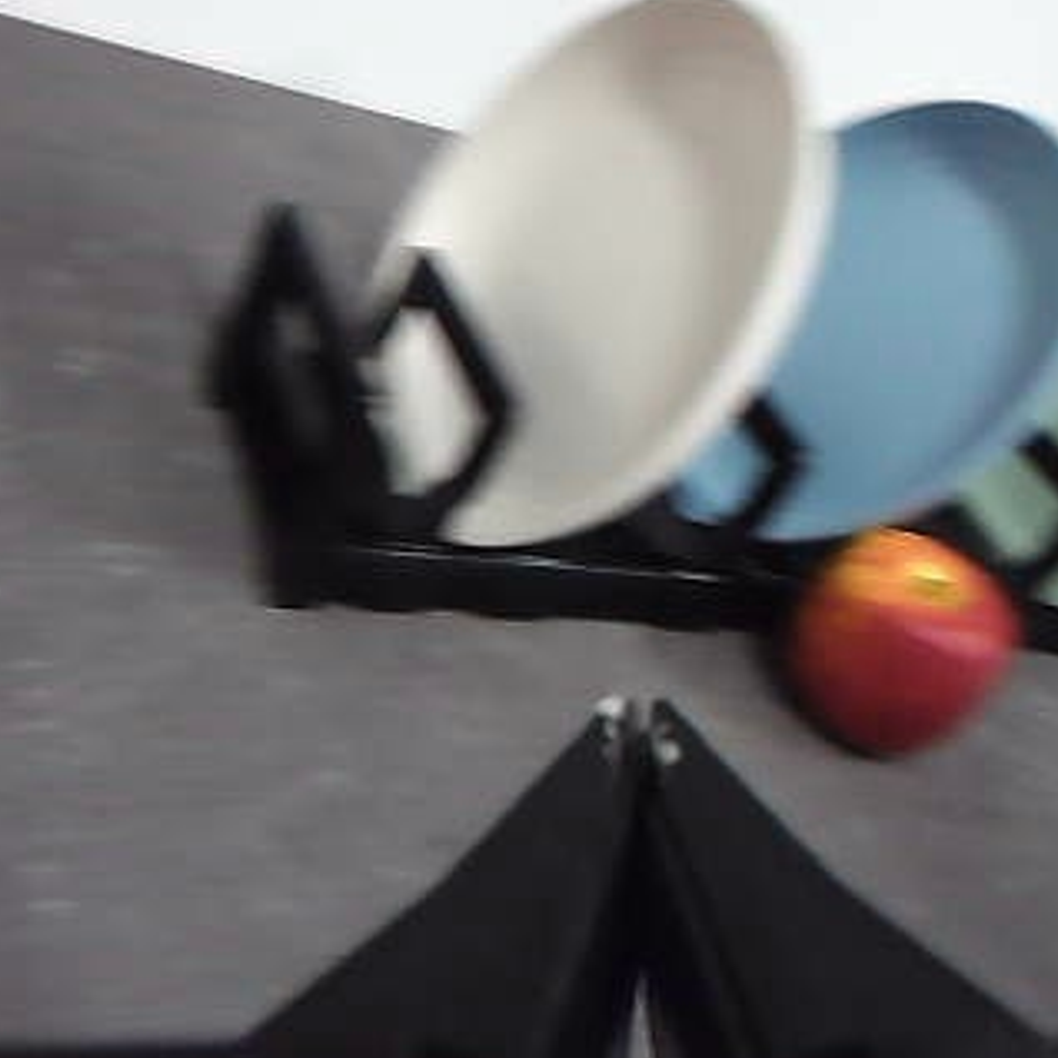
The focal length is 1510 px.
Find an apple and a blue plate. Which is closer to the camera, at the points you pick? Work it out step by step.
Apple: at (903, 637), depth ≈ 49.7 cm
Blue plate: at (949, 321), depth ≈ 57.3 cm
Comparison: 49.7 < 57.3
Closer: apple
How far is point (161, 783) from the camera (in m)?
0.38
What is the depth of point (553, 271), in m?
0.54
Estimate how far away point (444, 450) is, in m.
0.52
